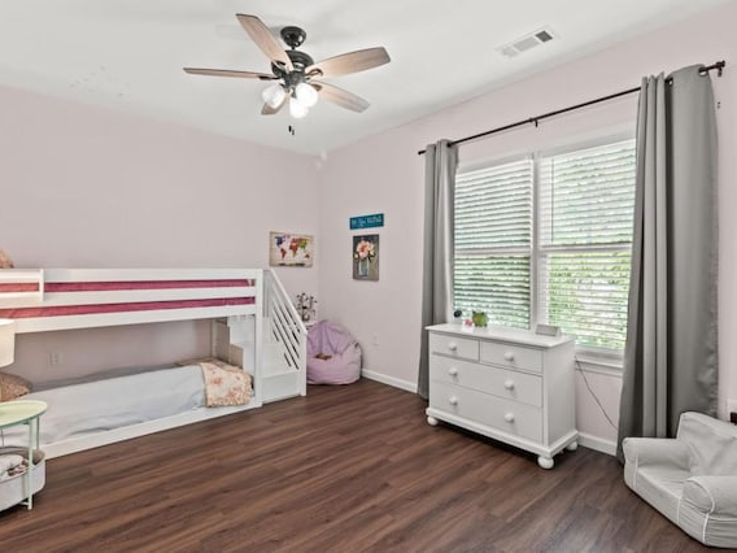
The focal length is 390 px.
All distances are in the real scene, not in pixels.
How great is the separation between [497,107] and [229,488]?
3573 millimetres

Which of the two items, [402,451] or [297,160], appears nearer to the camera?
[402,451]

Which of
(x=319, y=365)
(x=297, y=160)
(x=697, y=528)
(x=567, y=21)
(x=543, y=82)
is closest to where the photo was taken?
(x=697, y=528)

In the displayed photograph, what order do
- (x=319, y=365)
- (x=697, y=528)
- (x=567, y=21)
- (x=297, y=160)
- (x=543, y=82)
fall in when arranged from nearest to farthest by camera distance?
(x=697, y=528) → (x=567, y=21) → (x=543, y=82) → (x=319, y=365) → (x=297, y=160)

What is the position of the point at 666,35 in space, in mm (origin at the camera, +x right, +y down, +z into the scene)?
(1925, -1557, 2581)

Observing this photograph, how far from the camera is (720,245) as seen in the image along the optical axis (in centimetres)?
240

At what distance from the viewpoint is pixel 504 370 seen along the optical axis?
287cm

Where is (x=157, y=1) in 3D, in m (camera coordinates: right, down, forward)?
(-1.22, -1.59, 2.23)

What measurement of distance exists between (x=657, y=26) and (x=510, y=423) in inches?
111

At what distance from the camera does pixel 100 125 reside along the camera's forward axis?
372 cm

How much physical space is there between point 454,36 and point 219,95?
2.09m

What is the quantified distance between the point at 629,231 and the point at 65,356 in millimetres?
4800

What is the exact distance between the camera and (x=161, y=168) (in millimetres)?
4109

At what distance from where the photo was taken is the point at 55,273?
106 inches

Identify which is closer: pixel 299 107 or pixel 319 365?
pixel 299 107

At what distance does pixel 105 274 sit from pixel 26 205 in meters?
1.28

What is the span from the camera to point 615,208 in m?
2.80

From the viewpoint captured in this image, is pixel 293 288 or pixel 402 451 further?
pixel 293 288

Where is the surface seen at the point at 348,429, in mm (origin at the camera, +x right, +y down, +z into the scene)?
(-168, 1255, 3207)

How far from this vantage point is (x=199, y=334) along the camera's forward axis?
14.1ft

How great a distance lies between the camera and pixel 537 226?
323 cm

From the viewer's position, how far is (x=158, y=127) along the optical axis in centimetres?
406

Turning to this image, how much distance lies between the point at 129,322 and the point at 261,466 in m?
1.55
